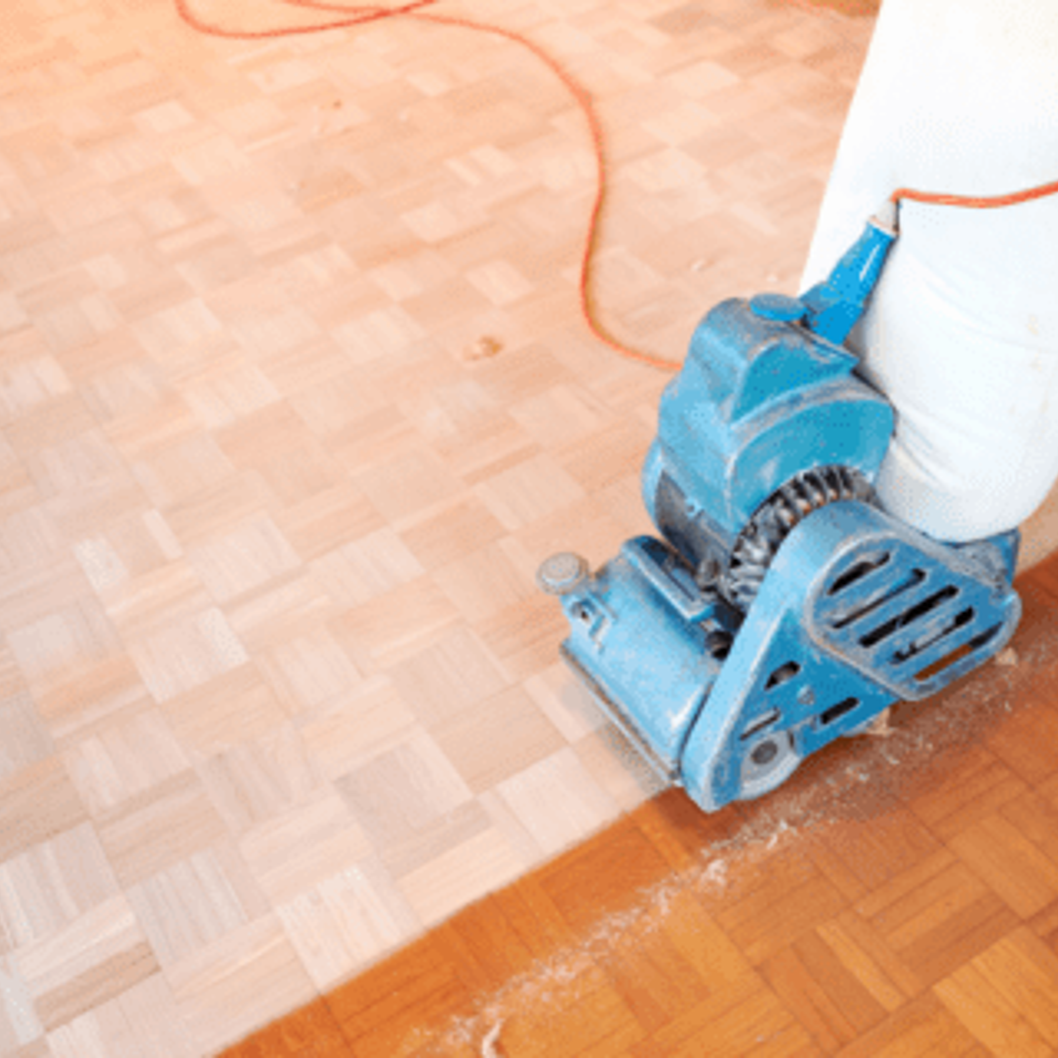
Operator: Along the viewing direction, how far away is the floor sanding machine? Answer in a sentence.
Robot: The picture puts the floor sanding machine at a depth of 6.5 ft.
